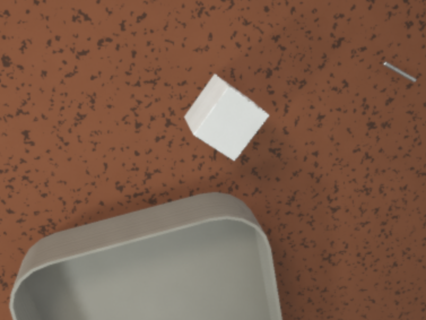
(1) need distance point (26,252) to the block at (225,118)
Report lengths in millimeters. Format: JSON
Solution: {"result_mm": 209}
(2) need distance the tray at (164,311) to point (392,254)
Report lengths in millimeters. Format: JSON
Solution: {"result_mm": 238}
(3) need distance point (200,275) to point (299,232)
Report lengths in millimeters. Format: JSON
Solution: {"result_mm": 103}
